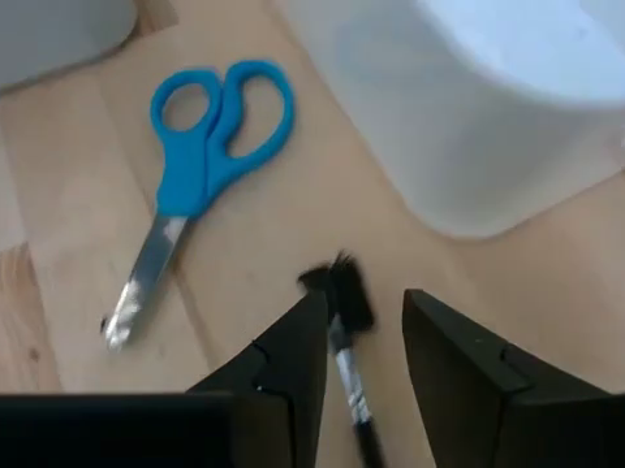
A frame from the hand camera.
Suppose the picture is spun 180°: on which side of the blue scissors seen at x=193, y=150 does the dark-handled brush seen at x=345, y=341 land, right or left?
left
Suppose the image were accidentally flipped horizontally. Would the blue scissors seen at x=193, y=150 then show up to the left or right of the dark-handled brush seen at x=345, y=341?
right
